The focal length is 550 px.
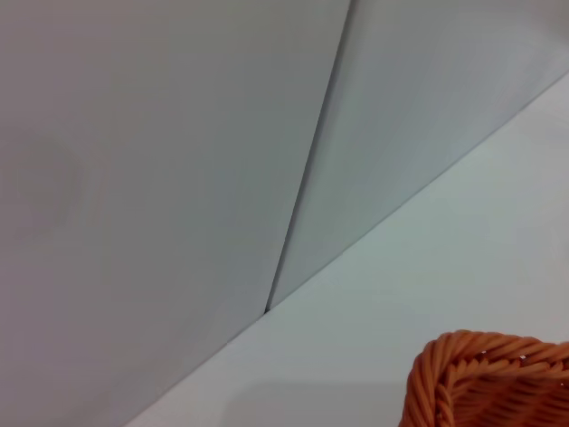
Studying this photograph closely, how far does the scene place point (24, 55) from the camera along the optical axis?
0.13 meters

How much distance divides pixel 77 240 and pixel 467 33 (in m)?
0.26

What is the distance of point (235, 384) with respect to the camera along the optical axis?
1.077ft

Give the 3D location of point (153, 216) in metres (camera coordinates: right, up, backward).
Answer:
(-0.048, -0.001, -0.200)

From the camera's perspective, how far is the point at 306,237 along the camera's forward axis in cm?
33.4

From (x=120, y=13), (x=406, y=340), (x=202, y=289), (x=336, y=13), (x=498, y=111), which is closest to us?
(x=120, y=13)

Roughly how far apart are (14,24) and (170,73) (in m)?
0.05

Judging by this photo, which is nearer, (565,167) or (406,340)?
(406,340)

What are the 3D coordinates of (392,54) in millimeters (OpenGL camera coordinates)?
(52, 77, -268)

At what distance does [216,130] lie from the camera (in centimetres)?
19.7

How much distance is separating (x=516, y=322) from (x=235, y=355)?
20.3 centimetres

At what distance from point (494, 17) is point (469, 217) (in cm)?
17.6

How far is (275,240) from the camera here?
300 millimetres

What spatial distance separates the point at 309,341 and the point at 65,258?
0.21m

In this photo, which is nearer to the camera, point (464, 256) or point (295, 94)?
point (295, 94)

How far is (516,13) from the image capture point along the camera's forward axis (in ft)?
1.24

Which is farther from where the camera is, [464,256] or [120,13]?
[464,256]

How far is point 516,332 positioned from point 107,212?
31.8cm

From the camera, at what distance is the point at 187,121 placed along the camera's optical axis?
18.2 cm

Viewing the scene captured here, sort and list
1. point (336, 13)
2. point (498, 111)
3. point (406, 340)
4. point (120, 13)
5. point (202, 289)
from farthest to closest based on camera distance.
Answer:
point (498, 111)
point (406, 340)
point (202, 289)
point (336, 13)
point (120, 13)

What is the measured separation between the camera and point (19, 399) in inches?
8.19

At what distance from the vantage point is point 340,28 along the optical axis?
8.53 inches

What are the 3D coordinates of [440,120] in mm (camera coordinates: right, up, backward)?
(110, 66, -394)
